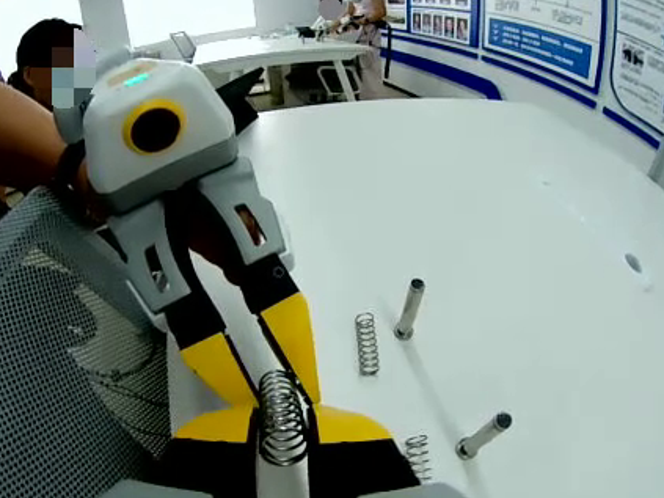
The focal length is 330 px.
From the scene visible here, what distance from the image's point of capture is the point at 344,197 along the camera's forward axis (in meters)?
0.431

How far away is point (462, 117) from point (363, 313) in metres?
0.663

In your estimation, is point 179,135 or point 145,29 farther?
point 145,29

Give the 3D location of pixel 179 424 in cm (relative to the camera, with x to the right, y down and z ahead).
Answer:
(-10.7, 13.0, 19.9)

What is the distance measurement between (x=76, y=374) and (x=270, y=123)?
0.611m

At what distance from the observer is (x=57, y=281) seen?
18.4 centimetres

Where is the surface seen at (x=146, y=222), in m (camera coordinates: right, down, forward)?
(-0.092, -0.014, 0.147)

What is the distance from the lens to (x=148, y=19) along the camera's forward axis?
2.957m

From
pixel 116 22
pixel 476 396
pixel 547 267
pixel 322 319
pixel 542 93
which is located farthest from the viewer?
pixel 116 22

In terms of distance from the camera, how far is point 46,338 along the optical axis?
0.157 meters

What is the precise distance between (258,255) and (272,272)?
0.034 ft

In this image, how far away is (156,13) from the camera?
2.944 metres

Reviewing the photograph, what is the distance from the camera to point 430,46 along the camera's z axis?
2911 millimetres

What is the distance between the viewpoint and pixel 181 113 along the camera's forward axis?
12.5 centimetres

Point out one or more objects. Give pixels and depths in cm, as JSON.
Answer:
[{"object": "spring", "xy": [278, 417], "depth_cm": 11.5}, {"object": "pins", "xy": [412, 308], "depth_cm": 24.4}]

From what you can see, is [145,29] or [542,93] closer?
[542,93]

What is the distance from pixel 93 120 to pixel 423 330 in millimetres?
273

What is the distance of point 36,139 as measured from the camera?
0.178 metres
